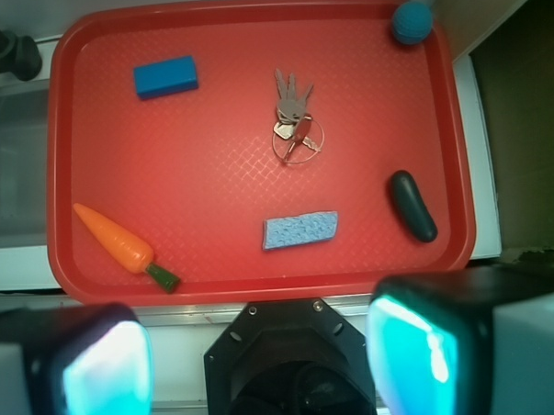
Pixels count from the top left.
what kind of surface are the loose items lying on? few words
a textured red plastic tray

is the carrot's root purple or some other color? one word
Orange

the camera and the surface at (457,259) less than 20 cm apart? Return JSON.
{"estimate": false}

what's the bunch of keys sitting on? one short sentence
The keys are on the red tray.

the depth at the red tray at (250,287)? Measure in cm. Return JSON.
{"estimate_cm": 27.7}

